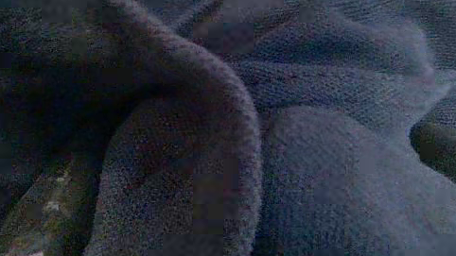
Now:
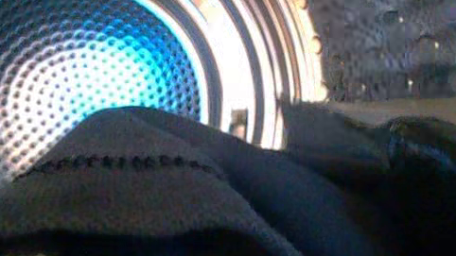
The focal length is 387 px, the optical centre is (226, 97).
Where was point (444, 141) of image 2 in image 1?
on the gripper
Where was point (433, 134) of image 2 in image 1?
on the gripper
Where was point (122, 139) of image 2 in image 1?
on the gripper
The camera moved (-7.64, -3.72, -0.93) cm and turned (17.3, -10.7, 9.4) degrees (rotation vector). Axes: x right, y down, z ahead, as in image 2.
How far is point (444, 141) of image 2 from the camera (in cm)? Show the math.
Match in image 1: it moves with the camera, so can't triangulate
Estimated depth ≈ 6.8 cm
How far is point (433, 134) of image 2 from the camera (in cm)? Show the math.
Match in image 1: it moves with the camera, so can't triangulate
Estimated depth ≈ 7.1 cm
